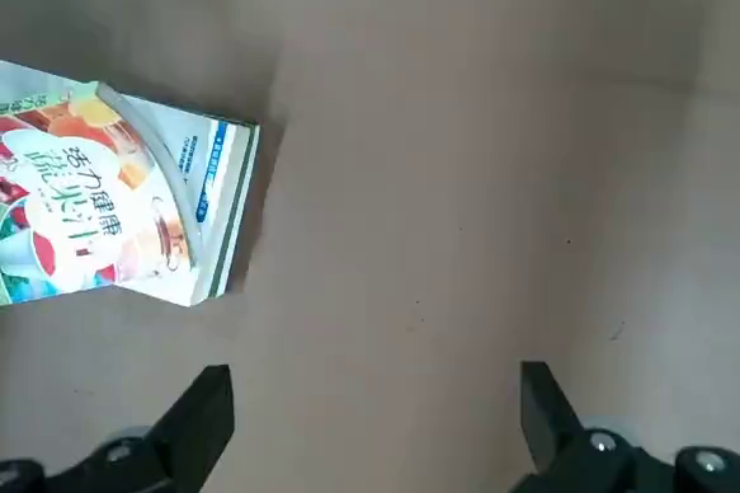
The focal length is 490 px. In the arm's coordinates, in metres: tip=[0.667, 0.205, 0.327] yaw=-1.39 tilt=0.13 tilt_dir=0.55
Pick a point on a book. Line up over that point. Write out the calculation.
Book: at (125, 188)
Where the gripper would land: (416, 253)
Gap right in the image ≈ -0.248 m
Gap up in the image ≈ 0.063 m
Image right, in the arm's axes = (cos(yaw), sin(yaw)) = (cos(-1.39), sin(-1.39)) = (0.180, -0.984)
Image up, in the arm's axes = (-sin(yaw), cos(yaw)) = (0.984, 0.180)
Move = gap right × image right + gap up × image up = -0.248 × (0.180, -0.984) + 0.063 × (0.984, 0.180) = (0.017, 0.255) m
Target = tip + move = (0.667, 0.205) + (0.017, 0.255) = (0.684, 0.460) m
Length of the move = √(0.017² + 0.255²) = 0.256 m
Lined up to begin with (within 0.02 m)? 0.256 ≥ 0.02, so no
